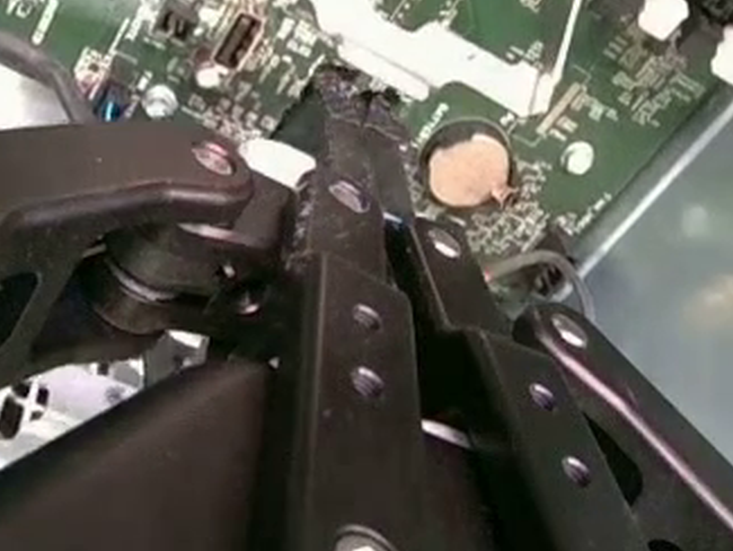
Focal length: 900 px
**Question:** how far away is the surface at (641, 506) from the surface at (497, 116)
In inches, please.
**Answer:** 4.8 in.

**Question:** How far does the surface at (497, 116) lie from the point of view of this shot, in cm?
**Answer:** 21.2 cm.

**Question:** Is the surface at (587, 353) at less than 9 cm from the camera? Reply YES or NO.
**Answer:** NO.

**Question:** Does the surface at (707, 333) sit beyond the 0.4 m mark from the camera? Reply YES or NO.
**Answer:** NO.

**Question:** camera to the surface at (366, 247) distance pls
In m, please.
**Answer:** 0.114 m.

